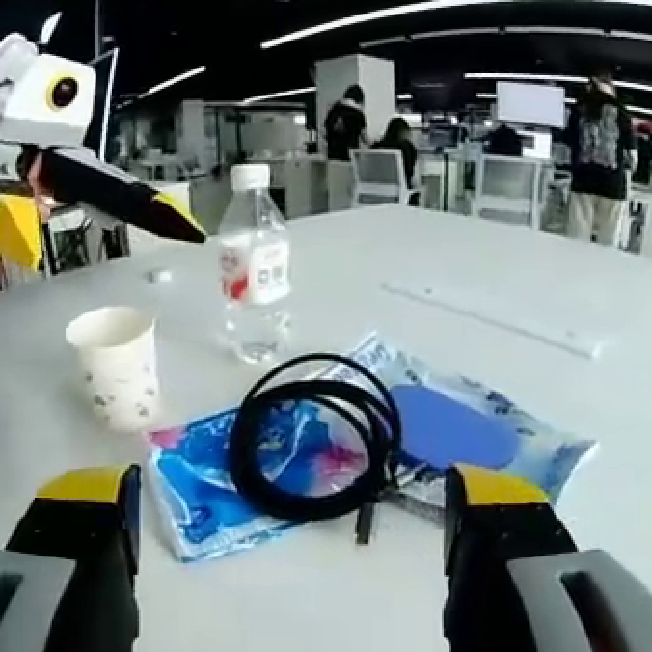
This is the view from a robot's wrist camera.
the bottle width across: 5.7cm
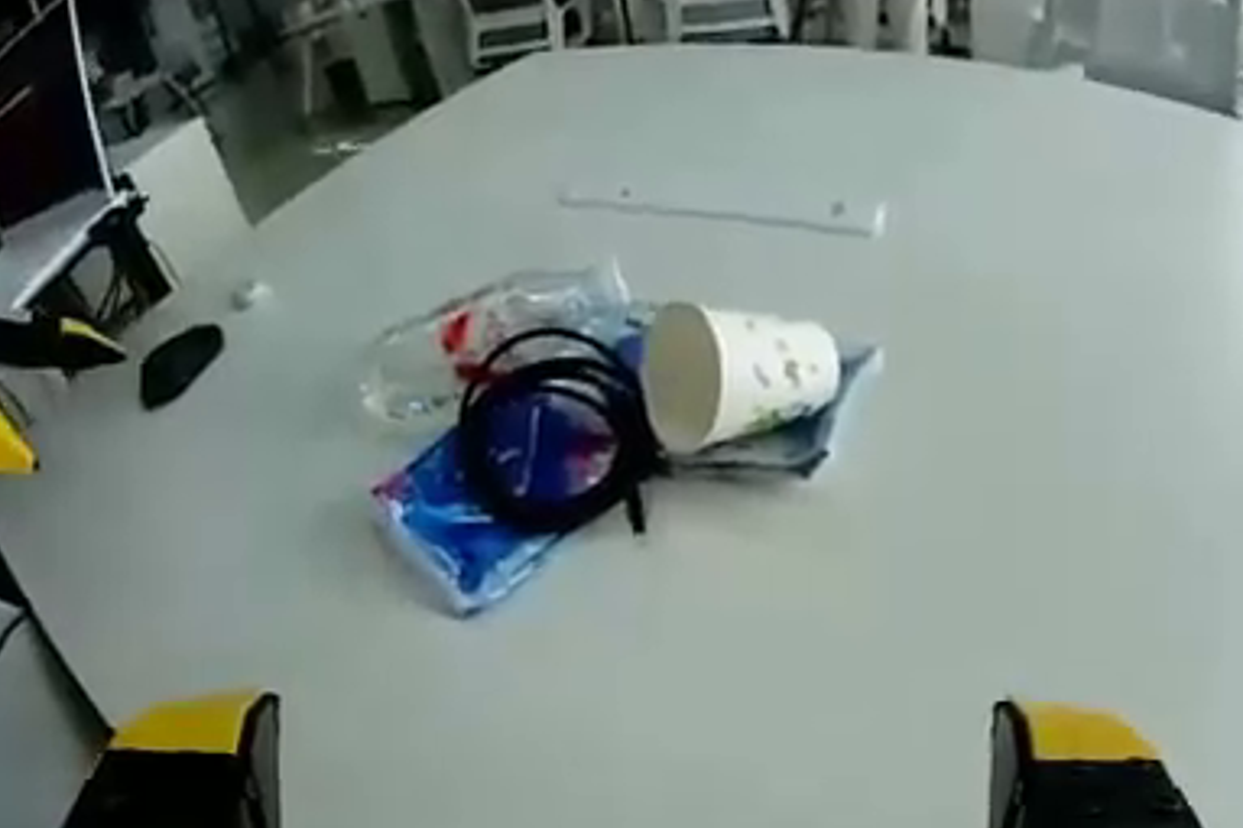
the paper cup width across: 5.7cm
